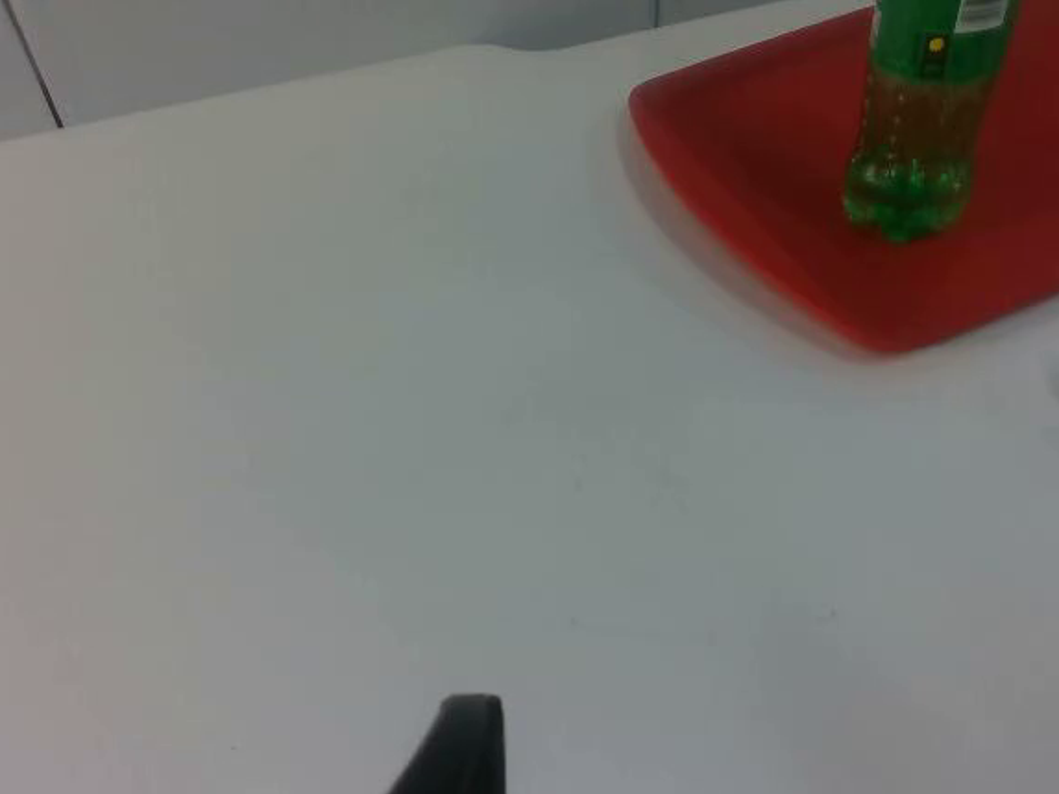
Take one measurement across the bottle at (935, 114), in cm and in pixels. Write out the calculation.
Real span ≈ 5.5 cm
Edges: (865, 100), (981, 123)
Span in the image = √((981 - 865)² + (123 - 100)²) = 118 px
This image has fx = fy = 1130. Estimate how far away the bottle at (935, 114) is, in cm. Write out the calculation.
Depth = focal length · real span / span in the image = 1130 · 5.5 / 118 = 52.7 cm
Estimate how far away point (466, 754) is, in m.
0.099
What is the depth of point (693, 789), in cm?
40.6
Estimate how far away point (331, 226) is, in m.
0.628
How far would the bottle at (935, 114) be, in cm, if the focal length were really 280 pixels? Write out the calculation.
Depth = focal length · real span / span in the image = 280 · 5.5 / 118 = 13.1 cm
